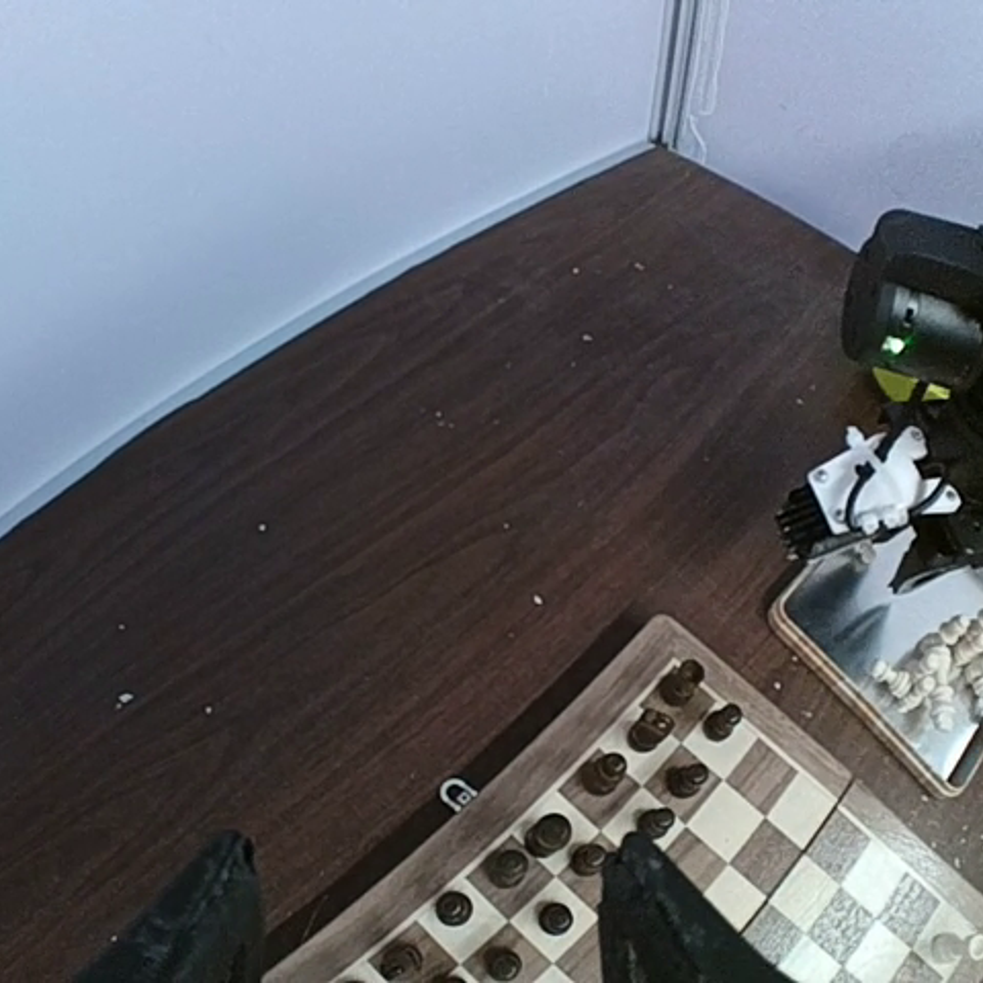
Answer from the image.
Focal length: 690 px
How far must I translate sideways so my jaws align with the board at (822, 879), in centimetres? right 19.5
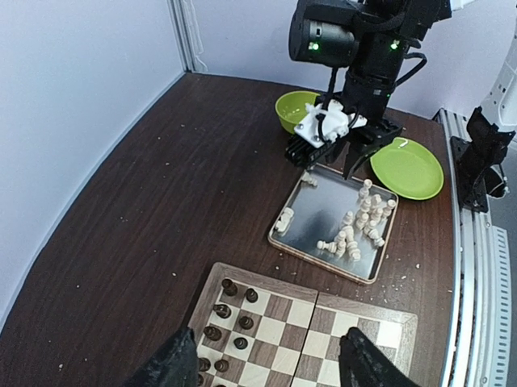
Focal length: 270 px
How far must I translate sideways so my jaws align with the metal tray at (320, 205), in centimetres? right 8.4
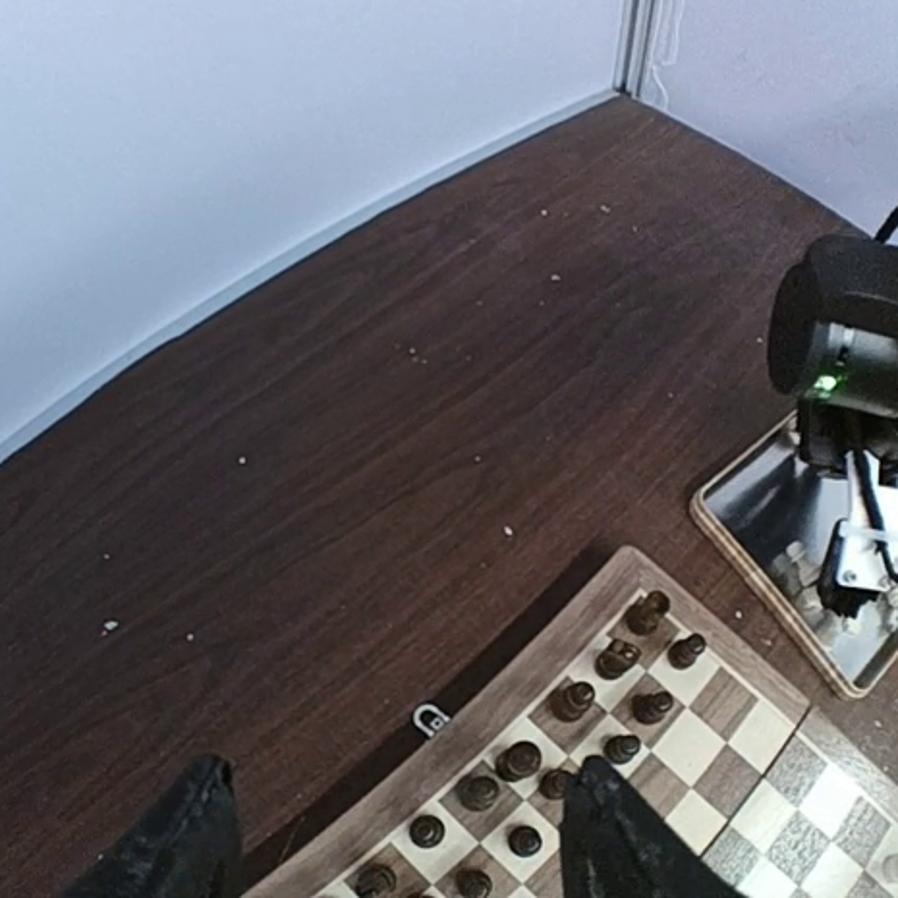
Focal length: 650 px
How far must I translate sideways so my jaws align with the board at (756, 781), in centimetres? right 18.4
